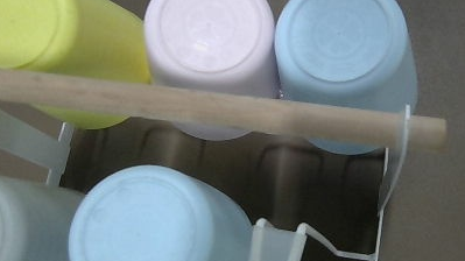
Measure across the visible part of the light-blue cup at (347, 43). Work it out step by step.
Physical size ~ 5.7 cm
Edge pixels: (275, 43), (409, 43)
Apparent size = 409 - 275 = 134 px
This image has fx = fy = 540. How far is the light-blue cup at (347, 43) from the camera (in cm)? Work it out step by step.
Depth = focal length * physical size / apparent size = 540 * 5.7 / 134 = 23.0 cm
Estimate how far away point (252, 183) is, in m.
0.376
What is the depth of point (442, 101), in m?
0.387
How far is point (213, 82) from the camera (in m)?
0.234
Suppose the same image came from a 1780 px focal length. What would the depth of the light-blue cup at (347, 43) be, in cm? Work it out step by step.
Depth = focal length * physical size / apparent size = 1780 * 5.7 / 134 = 75.7 cm
